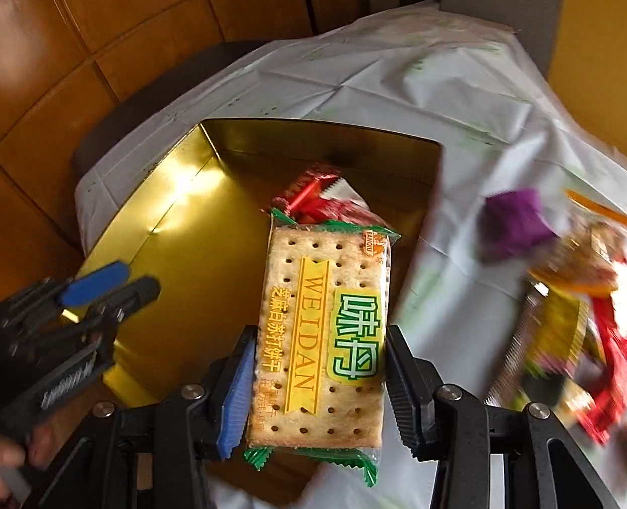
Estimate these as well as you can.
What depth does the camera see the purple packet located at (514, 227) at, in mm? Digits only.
204
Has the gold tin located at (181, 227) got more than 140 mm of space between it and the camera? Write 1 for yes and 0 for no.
1
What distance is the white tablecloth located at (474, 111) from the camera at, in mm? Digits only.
310
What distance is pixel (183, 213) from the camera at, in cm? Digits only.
31.4
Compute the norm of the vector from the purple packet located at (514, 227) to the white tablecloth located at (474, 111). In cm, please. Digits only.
18.8
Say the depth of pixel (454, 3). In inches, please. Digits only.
23.8
